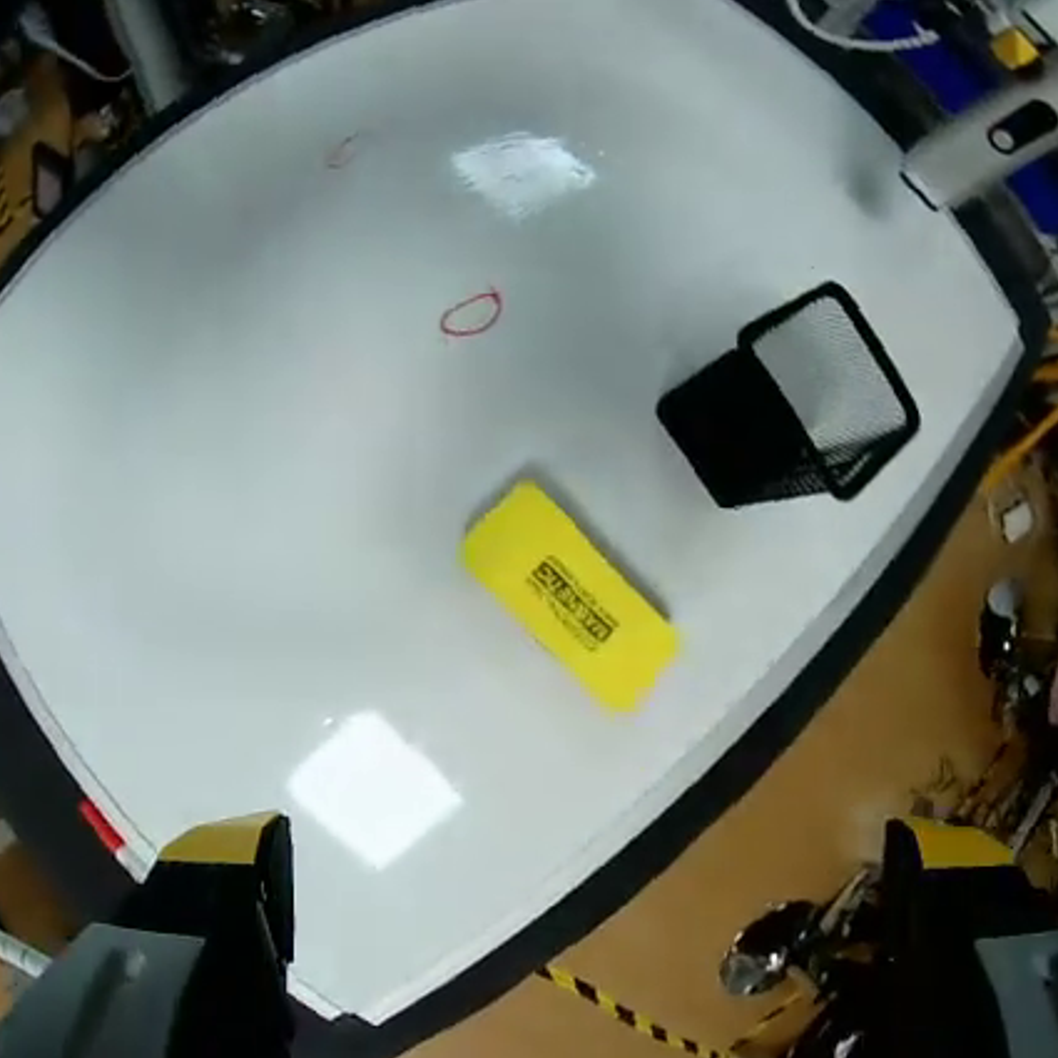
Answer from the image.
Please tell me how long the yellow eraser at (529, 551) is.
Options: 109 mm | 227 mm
109 mm
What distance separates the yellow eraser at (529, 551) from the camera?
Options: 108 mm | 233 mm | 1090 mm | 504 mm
233 mm
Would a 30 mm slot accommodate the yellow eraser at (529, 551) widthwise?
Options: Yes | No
No
